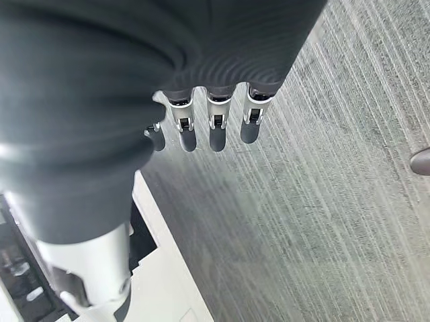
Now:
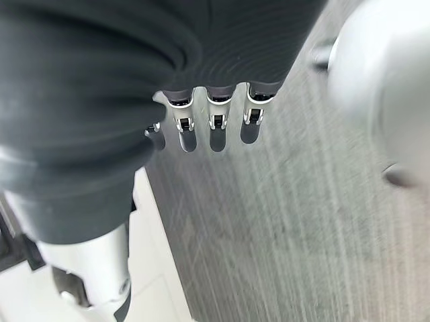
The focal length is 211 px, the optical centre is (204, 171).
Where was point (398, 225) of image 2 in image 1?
[388, 221]
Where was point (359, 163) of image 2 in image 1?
[335, 170]
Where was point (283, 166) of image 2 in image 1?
[273, 184]
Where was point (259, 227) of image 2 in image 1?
[268, 244]
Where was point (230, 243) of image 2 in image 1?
[246, 265]
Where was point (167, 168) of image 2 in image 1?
[176, 202]
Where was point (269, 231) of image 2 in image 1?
[277, 247]
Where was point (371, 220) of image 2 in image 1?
[363, 220]
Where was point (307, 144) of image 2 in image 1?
[288, 161]
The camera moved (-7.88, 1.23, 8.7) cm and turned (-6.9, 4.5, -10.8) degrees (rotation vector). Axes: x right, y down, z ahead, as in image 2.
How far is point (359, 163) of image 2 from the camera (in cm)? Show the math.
Same point in image 1: (335, 170)
Lens distortion: small
With the camera's turn undone = (335, 170) rotated by (6.9, -4.5, 10.8) degrees = (314, 167)
Parallax in x = 314 − 359 = -45 px
Pixels from centre = 314 − 204 = 110 px
Depth = (focal length × move right − pixels from centre × move ahead) ÷ parallax = (211 × (-7.88) − 110 × 8.7) ÷ (-45) = (-1662.68 − 957) ÷ (-45) = -2619.68 ÷ (-45) = 58.2 cm
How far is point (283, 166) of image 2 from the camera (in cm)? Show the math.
Same point in image 1: (273, 184)
Lens distortion: small
With the camera's turn undone = (273, 184) rotated by (6.9, -4.5, 10.8) degrees = (254, 170)
Parallax in x = 254 − 283 = -29 px
Pixels from centre = 254 − 204 = 50 px
Depth = (focal length × move right − pixels from centre × move ahead) ÷ parallax = (211 × (-7.88) − 50 × 8.7) ÷ (-29) = (-1662.68 − 435) ÷ (-29) = -2097.68 ÷ (-29) = 72.3 cm
